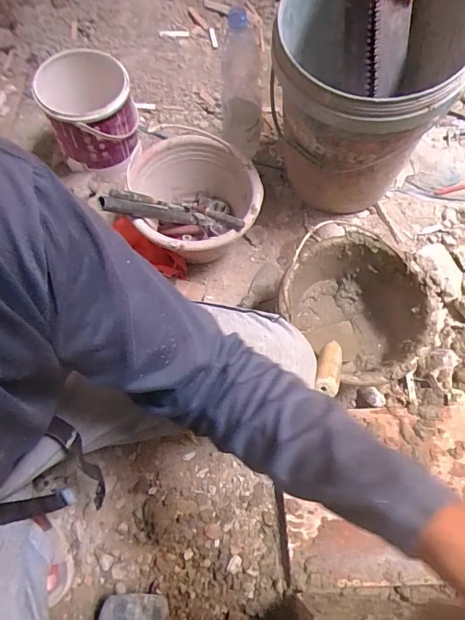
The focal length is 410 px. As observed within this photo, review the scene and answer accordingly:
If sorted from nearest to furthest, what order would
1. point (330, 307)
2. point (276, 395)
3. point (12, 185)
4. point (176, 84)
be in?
point (12, 185)
point (276, 395)
point (330, 307)
point (176, 84)

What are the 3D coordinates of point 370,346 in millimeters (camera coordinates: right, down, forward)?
(249, 65, 737)

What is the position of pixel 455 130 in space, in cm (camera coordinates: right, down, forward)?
(56.8, -45.8, 104.0)

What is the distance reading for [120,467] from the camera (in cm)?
69.7

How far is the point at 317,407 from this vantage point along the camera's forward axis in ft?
0.959

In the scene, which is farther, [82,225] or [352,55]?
[352,55]

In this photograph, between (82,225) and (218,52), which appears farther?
(218,52)

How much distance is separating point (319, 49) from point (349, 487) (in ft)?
2.838

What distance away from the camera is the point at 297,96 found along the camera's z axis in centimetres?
64.8

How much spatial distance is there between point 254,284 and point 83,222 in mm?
645

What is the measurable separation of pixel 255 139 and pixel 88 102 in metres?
0.382

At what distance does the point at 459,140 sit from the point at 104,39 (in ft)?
3.226

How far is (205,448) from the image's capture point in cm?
72.4

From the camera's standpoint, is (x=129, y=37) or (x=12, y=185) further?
(x=129, y=37)

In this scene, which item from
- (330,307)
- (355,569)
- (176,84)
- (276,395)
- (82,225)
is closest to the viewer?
(82,225)

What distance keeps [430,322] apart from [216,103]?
0.792 metres

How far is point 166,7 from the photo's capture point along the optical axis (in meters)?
1.200

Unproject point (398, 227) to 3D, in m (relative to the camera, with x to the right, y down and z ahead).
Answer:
(0.378, -0.188, 0.932)

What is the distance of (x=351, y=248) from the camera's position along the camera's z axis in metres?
0.721

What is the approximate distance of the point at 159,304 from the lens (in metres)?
0.284

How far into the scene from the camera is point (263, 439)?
0.293 meters

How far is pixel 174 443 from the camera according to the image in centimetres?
71.6

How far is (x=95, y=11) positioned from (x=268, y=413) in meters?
1.341
